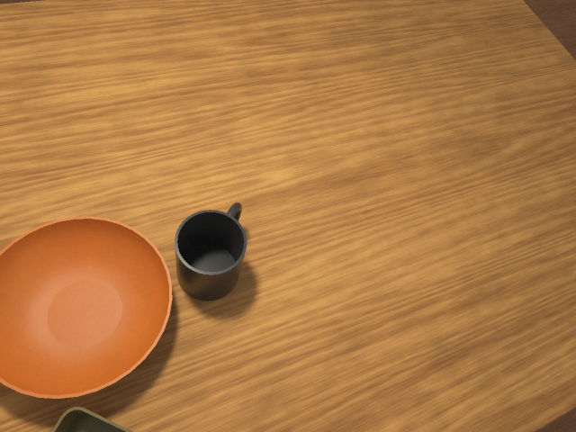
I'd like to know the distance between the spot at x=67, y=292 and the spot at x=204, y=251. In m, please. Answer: 0.16
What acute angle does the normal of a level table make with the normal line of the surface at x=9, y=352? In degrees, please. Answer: 47
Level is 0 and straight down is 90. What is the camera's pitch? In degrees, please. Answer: 60
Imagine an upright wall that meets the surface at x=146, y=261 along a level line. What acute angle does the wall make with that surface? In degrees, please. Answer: 38
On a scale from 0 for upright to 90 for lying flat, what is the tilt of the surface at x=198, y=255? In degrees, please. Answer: 90
